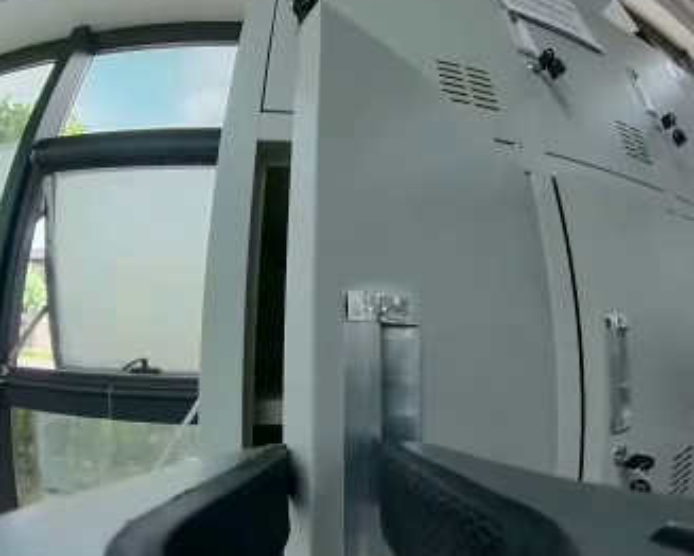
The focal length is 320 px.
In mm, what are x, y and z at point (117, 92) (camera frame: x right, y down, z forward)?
(-965, -809, 1076)

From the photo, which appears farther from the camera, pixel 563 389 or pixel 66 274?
pixel 66 274

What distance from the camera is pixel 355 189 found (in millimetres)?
119

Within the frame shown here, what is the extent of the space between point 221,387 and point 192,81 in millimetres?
1431

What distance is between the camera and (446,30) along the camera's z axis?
1.077 feet

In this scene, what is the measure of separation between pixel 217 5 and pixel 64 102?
0.768 m

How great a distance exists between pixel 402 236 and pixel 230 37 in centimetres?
160.5

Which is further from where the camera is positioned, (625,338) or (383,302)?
(625,338)

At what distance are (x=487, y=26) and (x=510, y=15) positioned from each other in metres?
0.076

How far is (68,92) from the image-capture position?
972 mm

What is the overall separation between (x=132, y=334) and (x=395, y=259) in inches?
46.70

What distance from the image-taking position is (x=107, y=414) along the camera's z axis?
2.383 feet

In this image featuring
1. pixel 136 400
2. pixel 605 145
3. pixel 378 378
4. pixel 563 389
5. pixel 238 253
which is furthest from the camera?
pixel 136 400

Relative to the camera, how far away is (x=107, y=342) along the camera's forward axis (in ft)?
3.189

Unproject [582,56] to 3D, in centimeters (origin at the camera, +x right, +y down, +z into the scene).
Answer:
(37.8, -35.4, 39.3)

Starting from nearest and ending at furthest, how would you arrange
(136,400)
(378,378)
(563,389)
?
(378,378), (563,389), (136,400)

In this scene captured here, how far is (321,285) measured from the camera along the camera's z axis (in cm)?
10.6

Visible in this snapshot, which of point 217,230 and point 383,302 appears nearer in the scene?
point 383,302

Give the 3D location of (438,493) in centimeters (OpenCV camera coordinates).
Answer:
(2.3, 5.2, 6.8)

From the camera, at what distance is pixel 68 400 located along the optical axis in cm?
70.3

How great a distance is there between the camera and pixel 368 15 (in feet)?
1.014

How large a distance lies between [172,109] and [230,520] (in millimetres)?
1438

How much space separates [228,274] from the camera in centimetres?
21.2
